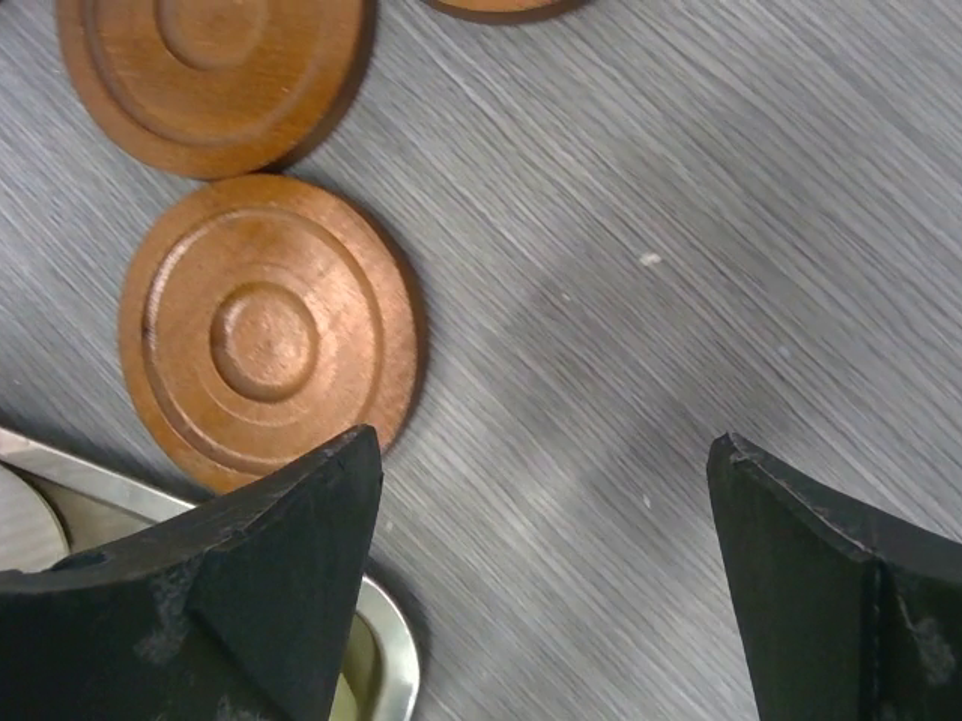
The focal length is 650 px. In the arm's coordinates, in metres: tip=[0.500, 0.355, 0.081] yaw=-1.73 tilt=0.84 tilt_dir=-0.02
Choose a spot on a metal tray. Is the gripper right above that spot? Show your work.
Metal tray: pixel (105, 503)
Spot straight below the gripper: (573, 416)
Error right in the image ≈ -0.173 m
Error up in the image ≈ -0.036 m
Image right, in the arm's axes = (cos(yaw), sin(yaw)) = (cos(-1.73), sin(-1.73)) = (-0.159, -0.987)
Image up, in the arm's axes = (-sin(yaw), cos(yaw)) = (0.987, -0.159)
Move = error right · image right + error up · image up = -0.173 · (-0.159, -0.987) + (-0.036) · (0.987, -0.159) = (-0.008, 0.176) m
New position = tip + move = (0.500, 0.355) + (-0.008, 0.176) = (0.492, 0.531) m
Length of the move = √((-0.008)² + 0.176²) = 0.176 m
Lined up (within 0.02 m)? 0.176 ≥ 0.02, so no
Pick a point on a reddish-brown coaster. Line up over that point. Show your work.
Reddish-brown coaster: pixel (274, 329)
Spot straight below the gripper: (573, 416)
Error right in the image ≈ -0.101 m
Error up in the image ≈ 0.028 m
Image right, in the arm's axes = (cos(yaw), sin(yaw)) = (cos(-1.73), sin(-1.73)) = (-0.159, -0.987)
Image up, in the arm's axes = (-sin(yaw), cos(yaw)) = (0.987, -0.159)
Move = error right · image right + error up · image up = -0.101 · (-0.159, -0.987) + 0.028 · (0.987, -0.159) = (0.044, 0.095) m
New position = tip + move = (0.500, 0.355) + (0.044, 0.095) = (0.544, 0.450) m
Length of the move = √(0.044² + 0.095²) = 0.105 m
Already lined up (within 0.02 m)? 0.105 ≥ 0.02, so no
